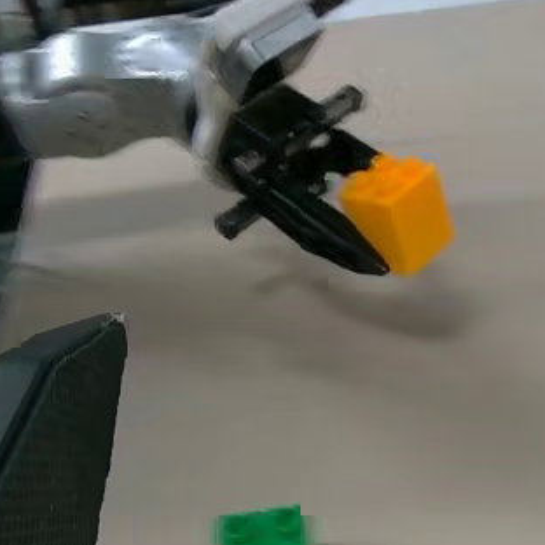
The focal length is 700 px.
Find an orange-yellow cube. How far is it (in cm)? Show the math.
Position in the image: (395, 203)
Edges: (372, 168), (440, 252)
Size in the image = sqrt((440 - 372)^2 + (252 - 168)^2) = 108 px
True size: about 5.0 cm
Distance from the camera = focal length * true size / size in the image = 700 * 5.0 / 108 = 32.4 cm
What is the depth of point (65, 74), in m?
0.362
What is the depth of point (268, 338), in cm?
35.0
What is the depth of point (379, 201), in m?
0.300
